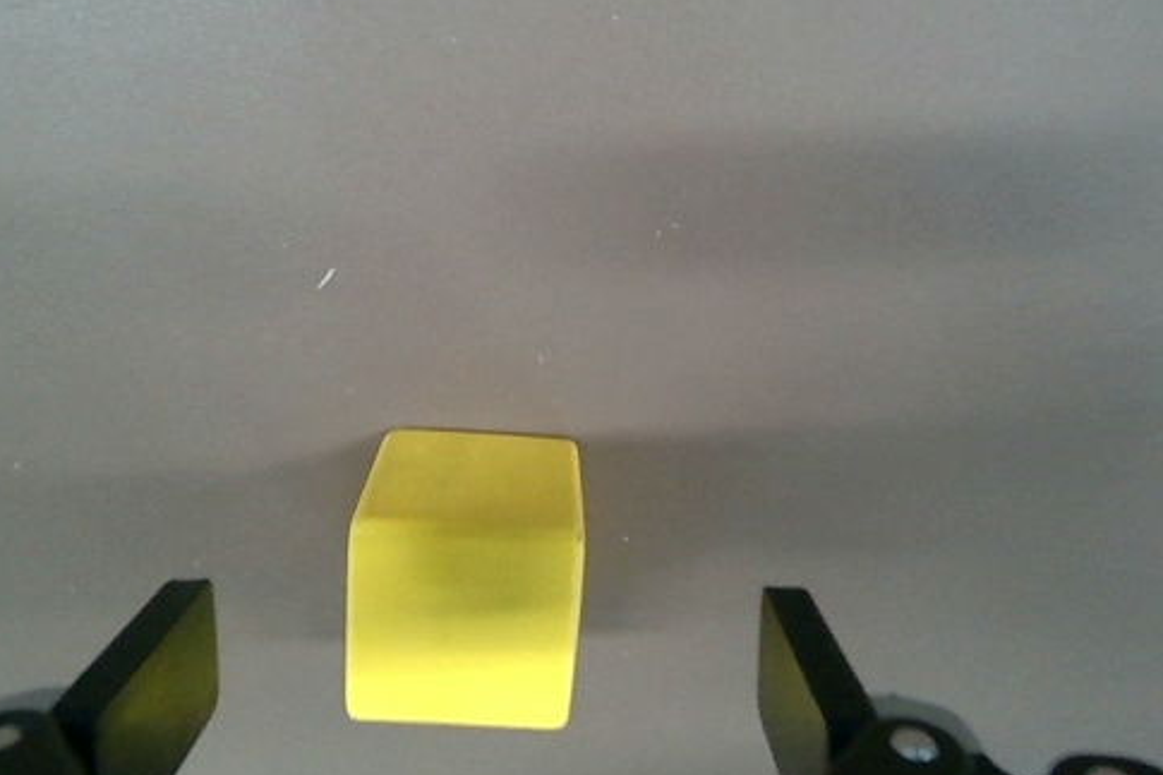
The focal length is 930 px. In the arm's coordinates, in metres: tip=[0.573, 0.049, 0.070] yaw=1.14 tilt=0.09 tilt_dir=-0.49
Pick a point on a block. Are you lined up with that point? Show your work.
Block: at (468, 584)
Spot straight below the gripper: (506, 515)
Gap right in the image ≈ -0.008 m
Gap up in the image ≈ -0.013 m
Image right, in the arm's axes = (cos(yaw), sin(yaw)) = (cos(1.14), sin(1.14)) = (0.418, 0.909)
Image up, in the arm's axes = (-sin(yaw), cos(yaw)) = (-0.909, 0.418)
Move = gap right × image right + gap up × image up = -0.008 × (0.418, 0.909) + (-0.013) × (-0.909, 0.418) = (0.008, -0.013) m
New position = tip + move = (0.573, 0.049) + (0.008, -0.013) = (0.581, 0.036) m
Distance to move = √(0.008² + (-0.013)²) = 0.015 m
Lined up (within 0.02 m)? 0.015 < 0.02, so yes
